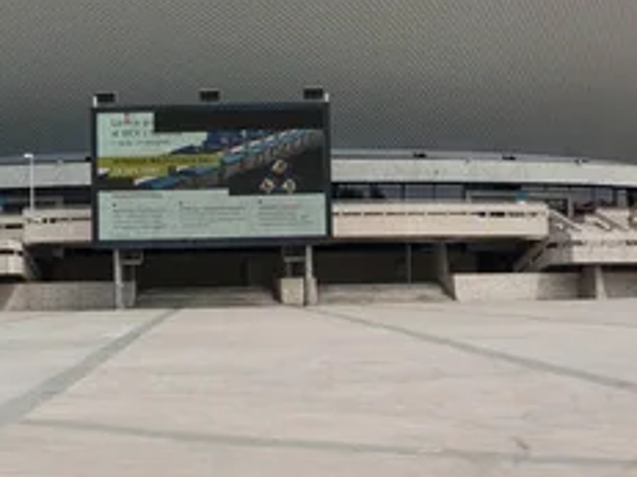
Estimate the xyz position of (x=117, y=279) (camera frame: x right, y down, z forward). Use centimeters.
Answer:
(-648, 134, 4172)

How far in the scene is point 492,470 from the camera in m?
10.2

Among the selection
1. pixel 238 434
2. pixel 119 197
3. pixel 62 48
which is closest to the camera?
pixel 238 434

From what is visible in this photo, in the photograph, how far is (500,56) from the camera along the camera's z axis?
52918 millimetres

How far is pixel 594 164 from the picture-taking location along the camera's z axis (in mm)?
55338

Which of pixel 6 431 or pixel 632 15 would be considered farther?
pixel 632 15

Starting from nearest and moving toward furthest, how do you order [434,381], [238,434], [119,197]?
[238,434] → [434,381] → [119,197]

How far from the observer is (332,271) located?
49995 mm

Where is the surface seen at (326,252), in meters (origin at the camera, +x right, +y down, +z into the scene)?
(0.29, 0.51, 49.83)

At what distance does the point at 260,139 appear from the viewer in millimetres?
41004

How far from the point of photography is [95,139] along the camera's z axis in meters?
40.3

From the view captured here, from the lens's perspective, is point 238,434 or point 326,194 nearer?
point 238,434

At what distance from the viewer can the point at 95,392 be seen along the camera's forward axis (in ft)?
52.8

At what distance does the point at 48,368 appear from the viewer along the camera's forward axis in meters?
19.7

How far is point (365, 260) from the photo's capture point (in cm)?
5028

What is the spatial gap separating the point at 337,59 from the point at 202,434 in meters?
39.2

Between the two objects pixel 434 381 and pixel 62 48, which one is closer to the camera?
pixel 434 381

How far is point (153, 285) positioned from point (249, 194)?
9857 millimetres

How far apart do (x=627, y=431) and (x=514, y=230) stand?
109ft

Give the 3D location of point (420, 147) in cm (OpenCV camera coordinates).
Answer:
(416, -376, 5411)

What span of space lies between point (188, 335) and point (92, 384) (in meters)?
10.7

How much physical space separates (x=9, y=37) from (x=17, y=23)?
0.68 m

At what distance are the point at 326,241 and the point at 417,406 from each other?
2736 centimetres
